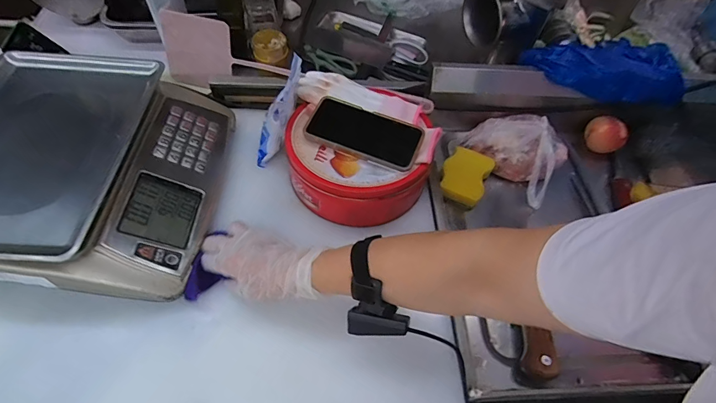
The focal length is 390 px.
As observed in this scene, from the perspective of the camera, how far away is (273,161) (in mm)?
652

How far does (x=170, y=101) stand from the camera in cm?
61.5

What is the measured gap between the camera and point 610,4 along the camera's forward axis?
1.091 m

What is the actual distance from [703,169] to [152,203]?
96.4 cm

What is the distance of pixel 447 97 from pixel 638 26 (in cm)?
83.1

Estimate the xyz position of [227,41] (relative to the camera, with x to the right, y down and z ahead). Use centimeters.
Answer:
(-22.8, -27.9, 67.6)

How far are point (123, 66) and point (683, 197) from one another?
2.309 feet

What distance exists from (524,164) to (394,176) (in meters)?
0.265

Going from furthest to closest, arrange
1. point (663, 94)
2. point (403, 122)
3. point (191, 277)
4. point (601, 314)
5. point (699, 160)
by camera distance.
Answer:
point (699, 160)
point (663, 94)
point (403, 122)
point (191, 277)
point (601, 314)

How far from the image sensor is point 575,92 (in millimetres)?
685

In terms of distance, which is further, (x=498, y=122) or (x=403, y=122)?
(x=498, y=122)

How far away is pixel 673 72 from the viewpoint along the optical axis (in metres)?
0.628

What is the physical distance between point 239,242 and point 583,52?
63.8 centimetres

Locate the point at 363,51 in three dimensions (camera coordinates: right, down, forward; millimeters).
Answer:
(12, -315, 814)

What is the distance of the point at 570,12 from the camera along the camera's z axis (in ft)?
2.806

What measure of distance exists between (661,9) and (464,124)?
80.6 centimetres

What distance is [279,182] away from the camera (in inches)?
25.03

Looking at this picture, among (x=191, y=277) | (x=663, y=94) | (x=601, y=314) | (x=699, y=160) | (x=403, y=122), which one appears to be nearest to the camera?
(x=601, y=314)

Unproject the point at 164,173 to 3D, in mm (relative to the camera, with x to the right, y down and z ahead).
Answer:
(-277, -40, 555)

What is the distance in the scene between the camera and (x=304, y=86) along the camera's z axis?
0.624 m

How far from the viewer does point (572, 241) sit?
0.268 meters

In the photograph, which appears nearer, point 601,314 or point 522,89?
point 601,314

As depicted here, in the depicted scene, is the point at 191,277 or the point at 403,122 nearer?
the point at 191,277
